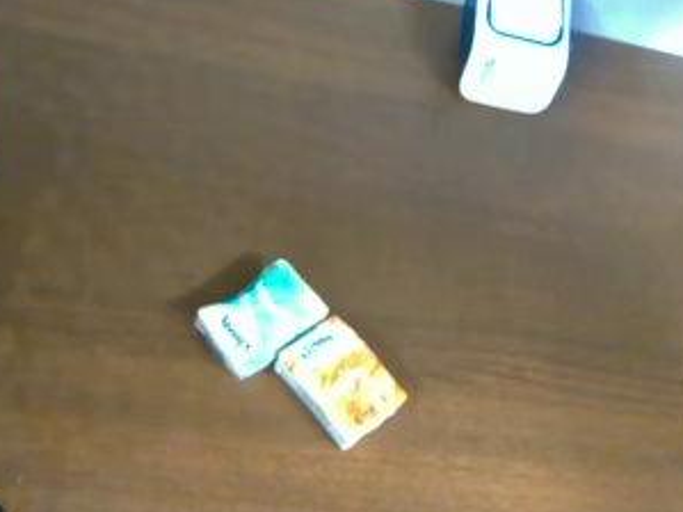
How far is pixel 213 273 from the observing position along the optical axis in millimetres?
538

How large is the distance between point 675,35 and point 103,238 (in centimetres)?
62.6

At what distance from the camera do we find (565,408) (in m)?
0.537

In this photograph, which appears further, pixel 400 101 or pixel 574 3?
pixel 574 3

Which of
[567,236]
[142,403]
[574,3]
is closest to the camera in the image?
[142,403]

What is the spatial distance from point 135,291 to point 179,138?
0.141 metres

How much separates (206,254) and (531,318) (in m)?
0.252

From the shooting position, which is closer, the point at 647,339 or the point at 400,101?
the point at 647,339

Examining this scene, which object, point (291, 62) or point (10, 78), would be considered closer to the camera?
point (10, 78)

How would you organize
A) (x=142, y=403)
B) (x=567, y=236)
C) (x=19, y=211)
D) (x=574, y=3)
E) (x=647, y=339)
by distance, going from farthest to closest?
(x=574, y=3) > (x=567, y=236) > (x=647, y=339) > (x=19, y=211) > (x=142, y=403)

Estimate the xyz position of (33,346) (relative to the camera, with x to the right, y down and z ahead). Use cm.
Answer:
(-19.6, 5.8, 48.4)

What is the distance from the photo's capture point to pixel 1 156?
1.818 ft

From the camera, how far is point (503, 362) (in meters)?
0.548

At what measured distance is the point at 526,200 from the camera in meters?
0.638

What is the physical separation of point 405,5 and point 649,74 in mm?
270

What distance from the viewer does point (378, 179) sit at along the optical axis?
0.616 meters

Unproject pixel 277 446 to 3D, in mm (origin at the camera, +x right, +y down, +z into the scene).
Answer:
(-41, 124, 480)

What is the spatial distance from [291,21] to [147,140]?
7.67 inches

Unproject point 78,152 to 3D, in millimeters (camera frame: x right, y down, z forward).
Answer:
(-195, -77, 569)

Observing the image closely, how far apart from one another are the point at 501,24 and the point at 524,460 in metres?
0.375

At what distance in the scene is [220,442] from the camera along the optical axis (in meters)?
0.474

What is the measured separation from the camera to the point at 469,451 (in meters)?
0.504

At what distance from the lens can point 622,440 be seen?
1.746 feet
